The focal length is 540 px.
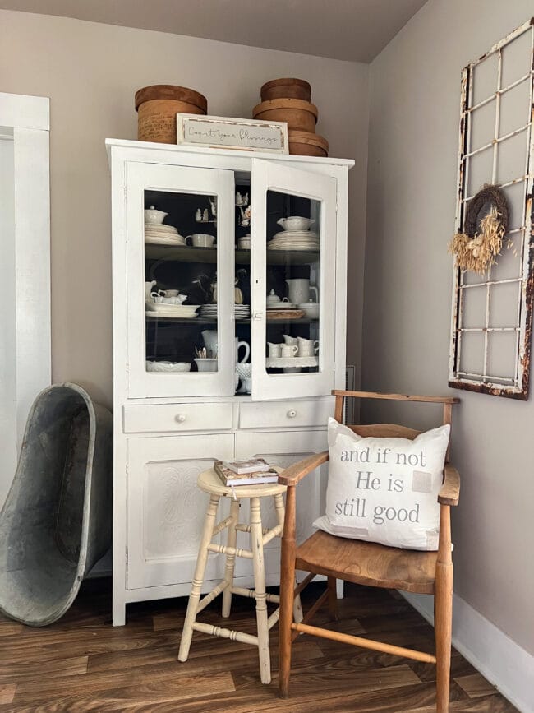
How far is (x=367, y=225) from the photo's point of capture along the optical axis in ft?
9.06

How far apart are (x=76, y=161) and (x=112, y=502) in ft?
4.93

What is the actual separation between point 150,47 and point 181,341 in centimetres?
140

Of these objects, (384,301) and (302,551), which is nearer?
(302,551)

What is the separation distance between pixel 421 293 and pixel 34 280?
5.49ft

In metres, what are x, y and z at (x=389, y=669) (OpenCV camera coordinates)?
(0.42, 1.07, 1.85)

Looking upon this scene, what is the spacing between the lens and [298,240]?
2.21 meters

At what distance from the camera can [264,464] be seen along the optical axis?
6.50 feet

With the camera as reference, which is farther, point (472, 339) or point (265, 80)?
point (265, 80)

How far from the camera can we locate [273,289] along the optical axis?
2.16 m

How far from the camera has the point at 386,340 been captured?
256 cm

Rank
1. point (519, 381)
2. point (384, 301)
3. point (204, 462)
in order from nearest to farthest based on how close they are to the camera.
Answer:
1. point (519, 381)
2. point (204, 462)
3. point (384, 301)

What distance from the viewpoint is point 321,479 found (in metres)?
2.29

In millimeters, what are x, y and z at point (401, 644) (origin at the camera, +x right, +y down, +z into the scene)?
(491, 1051, 1984)

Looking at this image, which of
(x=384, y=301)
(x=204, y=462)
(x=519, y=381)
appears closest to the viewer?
(x=519, y=381)

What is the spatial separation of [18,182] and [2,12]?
720 mm

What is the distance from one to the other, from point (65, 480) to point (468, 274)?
76.0 inches

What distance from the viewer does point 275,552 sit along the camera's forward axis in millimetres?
2244

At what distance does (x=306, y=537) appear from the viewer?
7.54 feet

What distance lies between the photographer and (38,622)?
205cm

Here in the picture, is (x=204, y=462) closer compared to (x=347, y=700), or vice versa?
(x=347, y=700)

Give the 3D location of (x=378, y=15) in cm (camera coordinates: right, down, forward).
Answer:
(48, -146, 232)

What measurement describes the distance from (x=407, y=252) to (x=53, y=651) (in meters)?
2.09
